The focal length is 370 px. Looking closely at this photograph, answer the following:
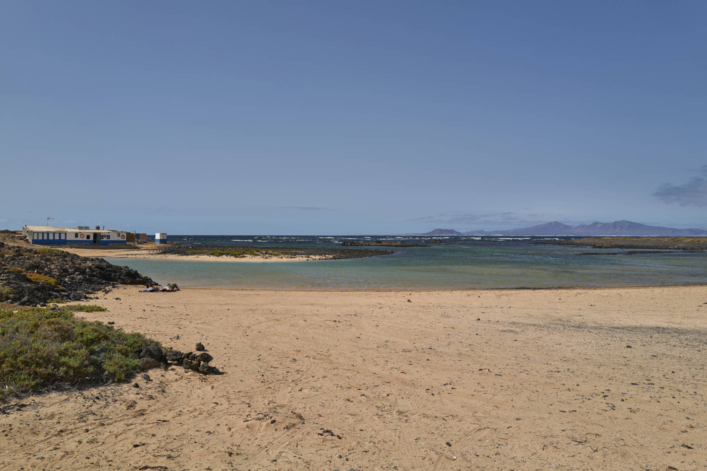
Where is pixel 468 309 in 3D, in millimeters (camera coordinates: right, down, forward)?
(5090, 3258, 16562)

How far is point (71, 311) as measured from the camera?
38.0 ft

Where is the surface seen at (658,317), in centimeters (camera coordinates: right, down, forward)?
(1237, 333, 1516)

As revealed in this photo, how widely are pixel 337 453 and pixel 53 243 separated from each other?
83.4 meters

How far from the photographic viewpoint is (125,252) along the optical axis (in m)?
59.5

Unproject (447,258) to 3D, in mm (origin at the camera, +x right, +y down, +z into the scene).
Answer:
(14408, 3567, 57562)

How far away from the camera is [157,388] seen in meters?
6.86

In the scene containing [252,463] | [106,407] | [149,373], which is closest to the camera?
[252,463]

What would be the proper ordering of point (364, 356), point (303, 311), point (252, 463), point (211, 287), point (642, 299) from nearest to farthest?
point (252, 463) → point (364, 356) → point (303, 311) → point (642, 299) → point (211, 287)

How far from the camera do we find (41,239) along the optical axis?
66.9m

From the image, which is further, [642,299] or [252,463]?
[642,299]

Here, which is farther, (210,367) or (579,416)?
(210,367)

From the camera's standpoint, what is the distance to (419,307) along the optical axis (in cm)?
1677

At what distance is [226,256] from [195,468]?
5197cm

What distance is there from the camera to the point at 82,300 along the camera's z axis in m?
15.4

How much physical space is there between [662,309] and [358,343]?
15.2 m

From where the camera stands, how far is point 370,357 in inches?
370

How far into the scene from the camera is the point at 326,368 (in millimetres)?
8531

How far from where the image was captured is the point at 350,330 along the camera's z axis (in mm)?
12188

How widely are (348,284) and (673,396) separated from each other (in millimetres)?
21406

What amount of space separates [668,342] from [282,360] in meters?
11.3

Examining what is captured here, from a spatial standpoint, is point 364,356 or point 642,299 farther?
point 642,299

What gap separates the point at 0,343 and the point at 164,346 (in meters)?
3.36
